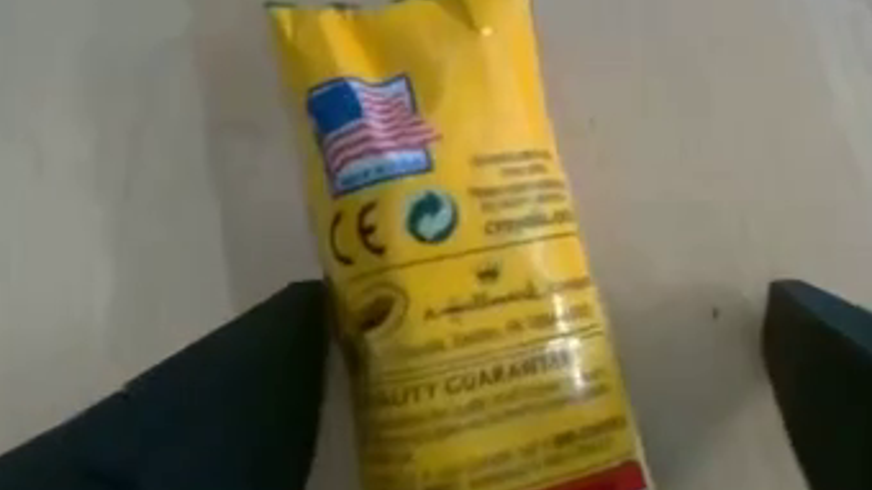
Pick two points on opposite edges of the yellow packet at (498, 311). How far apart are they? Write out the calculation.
True size ≈ 2.8 cm
Opposite edges: (336, 338), (597, 295)
Size in pixels = √((597 − 336)² + (338 − 295)²) = 265 px
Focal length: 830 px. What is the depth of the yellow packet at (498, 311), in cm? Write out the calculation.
Depth = focal length × true size ÷ size in pixels = 830 × 2.8 ÷ 265 = 8.8 cm
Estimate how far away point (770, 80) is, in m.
0.115
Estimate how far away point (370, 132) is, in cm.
8.8
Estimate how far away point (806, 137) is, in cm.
11.3
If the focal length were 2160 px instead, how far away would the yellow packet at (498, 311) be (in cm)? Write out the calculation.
Depth = focal length × true size ÷ size in pixels = 2160 × 2.8 ÷ 265 = 22.8 cm
